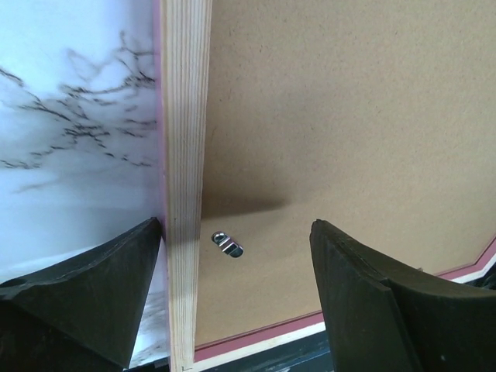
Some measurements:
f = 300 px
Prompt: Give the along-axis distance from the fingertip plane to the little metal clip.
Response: 0.7 cm

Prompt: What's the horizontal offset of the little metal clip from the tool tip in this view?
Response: left 0.6 cm

